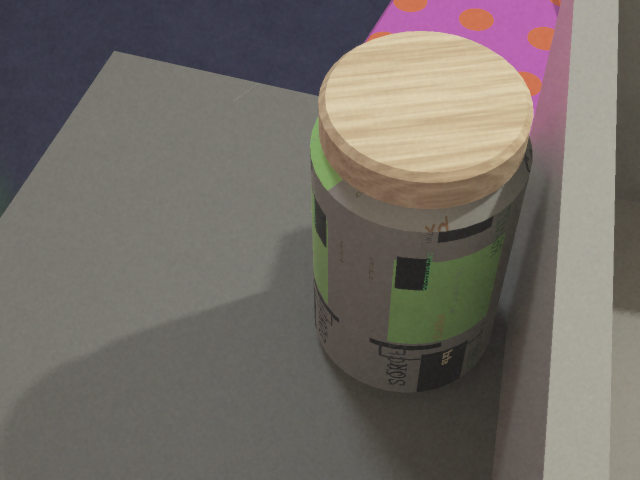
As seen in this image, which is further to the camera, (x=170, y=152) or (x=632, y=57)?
(x=170, y=152)

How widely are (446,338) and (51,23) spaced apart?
1587 millimetres

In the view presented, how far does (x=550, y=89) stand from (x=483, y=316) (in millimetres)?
83

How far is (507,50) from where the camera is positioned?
465mm

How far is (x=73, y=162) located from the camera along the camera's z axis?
42.2 cm

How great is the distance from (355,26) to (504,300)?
4.671 feet

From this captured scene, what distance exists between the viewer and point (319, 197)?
291 mm

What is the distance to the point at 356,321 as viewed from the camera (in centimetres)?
31.8

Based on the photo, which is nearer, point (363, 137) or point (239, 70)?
point (363, 137)

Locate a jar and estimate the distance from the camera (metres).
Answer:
(415, 205), 0.267 metres

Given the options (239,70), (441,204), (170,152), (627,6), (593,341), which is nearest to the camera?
(593,341)

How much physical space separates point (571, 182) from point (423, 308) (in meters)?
0.07

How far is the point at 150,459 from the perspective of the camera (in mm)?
336

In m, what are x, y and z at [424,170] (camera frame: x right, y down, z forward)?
(0.028, -0.019, 0.259)

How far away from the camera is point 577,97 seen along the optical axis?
273 mm

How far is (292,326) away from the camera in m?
0.37

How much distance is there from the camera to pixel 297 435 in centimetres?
34.1

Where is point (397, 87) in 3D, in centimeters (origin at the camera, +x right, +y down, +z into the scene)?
(2.2, -4.4, 27.9)
